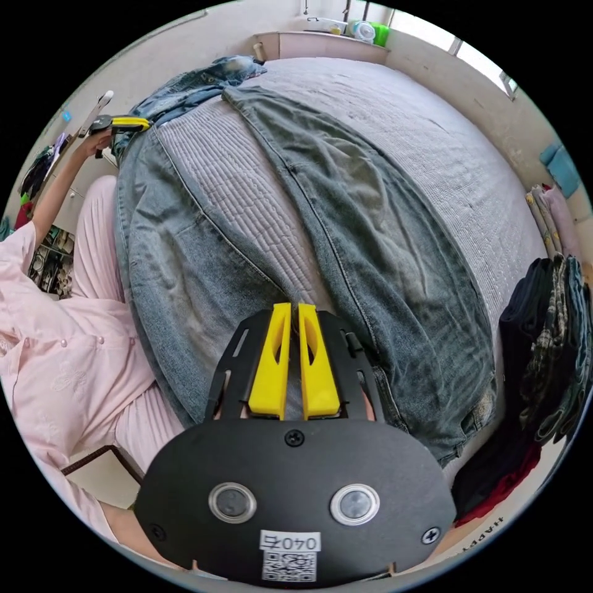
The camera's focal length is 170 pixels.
Which one is deeper in the image, the spot at pixel (338,270) or the spot at pixel (397,216)?
Answer: The spot at pixel (397,216)
Would you say the spot at pixel (270,290) is behind the spot at pixel (278,395), depth-wise, from the camera's view? Yes or no?
Answer: Yes
is the spot at pixel (416,327) further away than 7.7 centimetres from cam
Yes or no?
Answer: Yes
Compute the norm of the vector from the spot at pixel (398,334) to the spot at pixel (416,327). (Unit: centimeters)
Answer: 3.1 centimetres
What distance separates the spot at pixel (401,291) from the camera? (Unit: centimeters)
Answer: 19.6 centimetres
